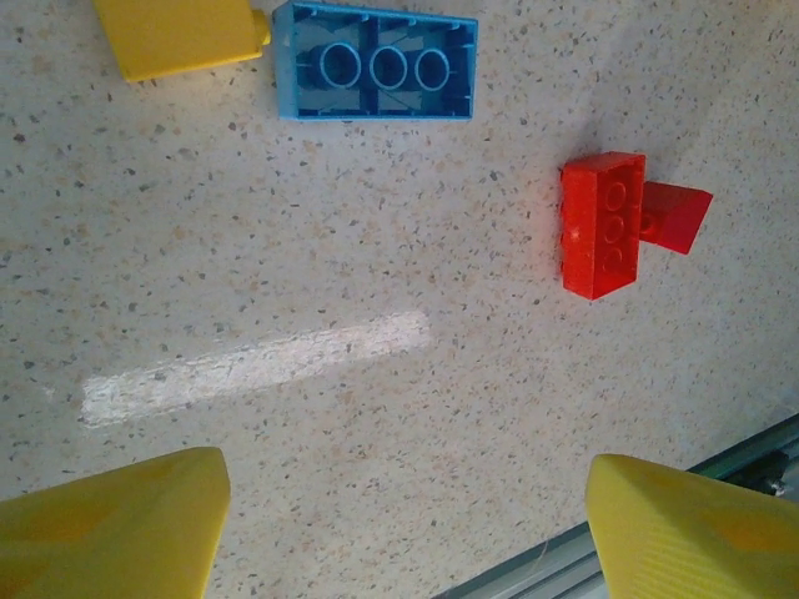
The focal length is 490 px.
Query: need to line up on the yellow brick at column 175, row 31, how much each way
In centimetres, please. Round it.
Result: Left 6 cm, then up 8 cm
Query: Along the line the hand is pointing, how far ahead of the fingertips does the blue brick at column 375, row 60 lie? In centimetres, please. Round it.
Result: 10 cm
Query: Give me the range from the camera to the yellow brick at column 175, row 31. In centimetres, please. Round it.
Result: 13 cm
Query: Which direction, left or right, aligns the end effector with the blue brick at column 375, row 60?
Result: Left
Query: What vertical correction in the tool frame aligns the tool tip with the blue brick at column 375, row 60? In centimetres, please. Round it.
Result: Up 7 cm
